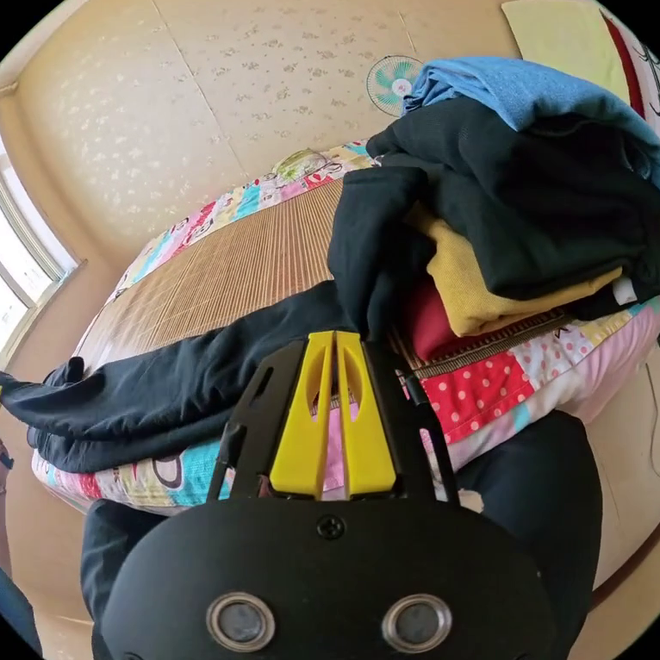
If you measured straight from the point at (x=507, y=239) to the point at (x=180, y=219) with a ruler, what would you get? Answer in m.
Around 1.909 m, point to point.
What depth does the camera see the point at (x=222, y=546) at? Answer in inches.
Close to 1.4 in.
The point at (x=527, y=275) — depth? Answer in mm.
I'd estimate 136 mm.
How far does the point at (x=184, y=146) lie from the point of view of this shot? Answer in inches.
Looks like 43.7 in.
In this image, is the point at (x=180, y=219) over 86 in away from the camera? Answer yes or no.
No.
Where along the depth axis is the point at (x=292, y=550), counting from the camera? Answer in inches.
I'd say 1.5 in.
